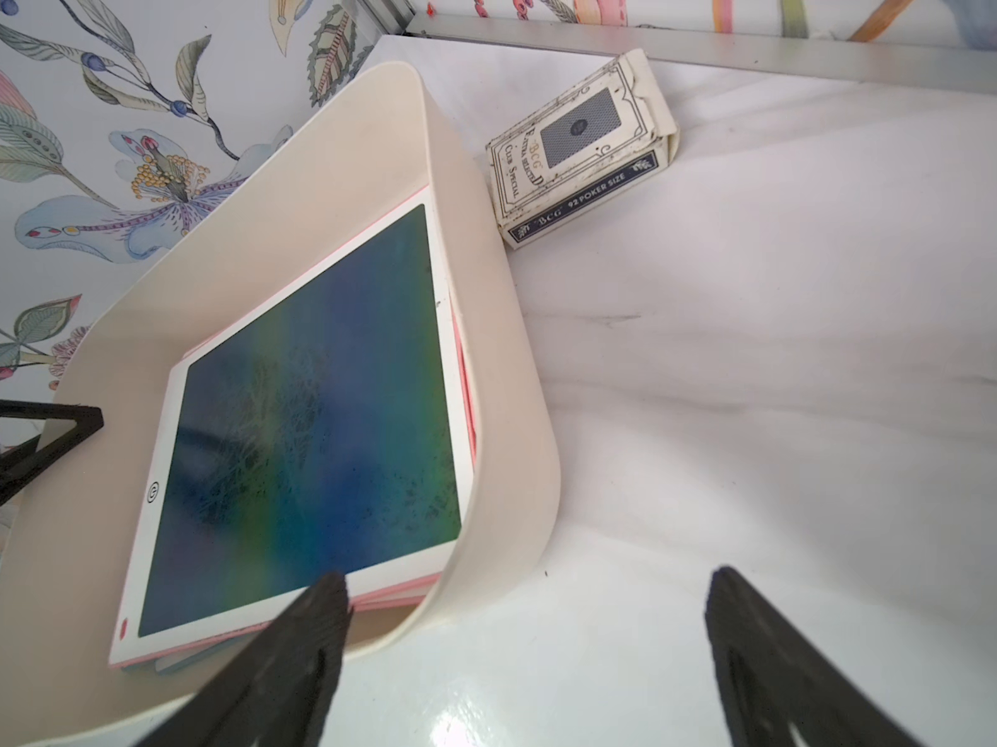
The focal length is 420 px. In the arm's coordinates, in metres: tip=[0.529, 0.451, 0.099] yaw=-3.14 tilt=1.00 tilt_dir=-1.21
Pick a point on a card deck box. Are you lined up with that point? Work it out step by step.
Card deck box: pixel (581, 151)
Going straight down, the gripper lands at: (625, 595)
Error right in the image ≈ 0.003 m
Error up in the image ≈ 0.189 m
Image right, in the arm's axes = (cos(yaw), sin(yaw)) = (cos(-3.14), sin(-3.14)) = (-1.000, -0.002)
Image up, in the arm's axes = (-sin(yaw), cos(yaw)) = (0.002, -1.000)
Move = error right × image right + error up × image up = 0.003 × (-1.000, -0.002) + 0.189 × (0.002, -1.000) = (-0.003, -0.189) m
Target = tip + move = (0.529, 0.451) + (-0.003, -0.189) = (0.526, 0.262) m
Length of the move = √((-0.003)² + (-0.189)²) = 0.189 m
Lined up (within 0.02 m)? 0.189 ≥ 0.02, so no
